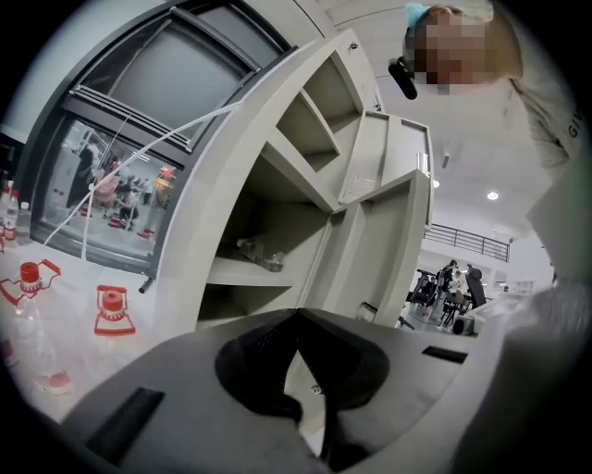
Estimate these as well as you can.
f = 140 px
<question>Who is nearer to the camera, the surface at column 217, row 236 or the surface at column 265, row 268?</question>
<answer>surface at column 217, row 236</answer>
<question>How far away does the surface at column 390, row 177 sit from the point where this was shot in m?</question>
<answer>0.326</answer>
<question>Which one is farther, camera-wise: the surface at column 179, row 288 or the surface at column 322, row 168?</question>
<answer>surface at column 322, row 168</answer>
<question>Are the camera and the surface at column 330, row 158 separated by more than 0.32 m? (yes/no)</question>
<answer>yes</answer>
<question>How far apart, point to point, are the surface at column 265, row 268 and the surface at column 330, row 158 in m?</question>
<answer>0.413</answer>
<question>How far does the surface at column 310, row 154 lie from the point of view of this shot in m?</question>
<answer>0.490</answer>
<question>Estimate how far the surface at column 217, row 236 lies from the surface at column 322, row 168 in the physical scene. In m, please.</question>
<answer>0.418</answer>
